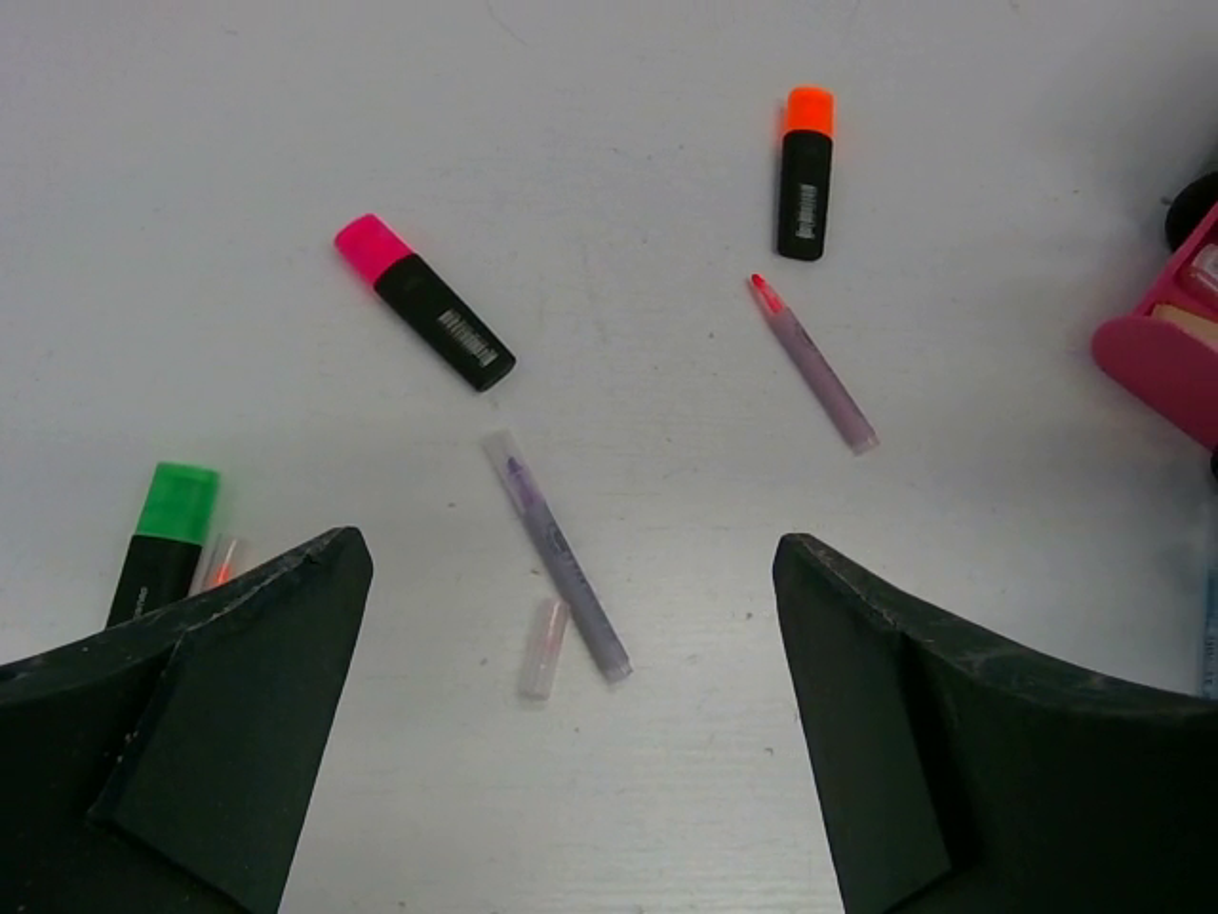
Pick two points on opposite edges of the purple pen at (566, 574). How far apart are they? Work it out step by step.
True size ≈ 12.2 cm
Endpoints: (493, 435), (621, 679)
Size in the image = √((621 − 493)² + (679 − 435)²) = 276 px
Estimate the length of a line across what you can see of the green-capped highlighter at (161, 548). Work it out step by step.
True size ≈ 2.6 cm
Endpoints: (132, 539), (198, 559)
Size in the image = √((198 − 132)² + (559 − 539)²) = 69 px
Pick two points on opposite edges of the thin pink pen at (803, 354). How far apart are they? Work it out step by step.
True size ≈ 10.4 cm
Endpoints: (750, 277), (867, 447)
Size in the image = √((867 − 750)² + (447 − 277)²) = 206 px
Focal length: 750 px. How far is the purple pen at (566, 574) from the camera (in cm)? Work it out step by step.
Distance = focal length × true size ÷ size in the image = 750 × 12.2 ÷ 276 = 33.2 cm
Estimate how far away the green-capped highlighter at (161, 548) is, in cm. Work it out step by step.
Distance = focal length × true size ÷ size in the image = 750 × 2.6 ÷ 69 = 28.3 cm
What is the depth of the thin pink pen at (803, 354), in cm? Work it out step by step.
Distance = focal length × true size ÷ size in the image = 750 × 10.4 ÷ 206 = 37.9 cm
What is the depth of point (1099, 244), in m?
0.415
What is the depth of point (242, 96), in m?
0.399
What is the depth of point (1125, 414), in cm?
37.8
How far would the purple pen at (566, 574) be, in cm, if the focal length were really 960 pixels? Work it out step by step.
Distance = focal length × true size ÷ size in the image = 960 × 12.2 ÷ 276 = 42.4 cm
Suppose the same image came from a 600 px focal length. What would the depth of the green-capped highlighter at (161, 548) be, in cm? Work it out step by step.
Distance = focal length × true size ÷ size in the image = 600 × 2.6 ÷ 69 = 22.6 cm
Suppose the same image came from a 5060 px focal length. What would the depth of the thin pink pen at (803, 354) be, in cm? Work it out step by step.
Distance = focal length × true size ÷ size in the image = 5060 × 10.4 ÷ 206 = 255.5 cm
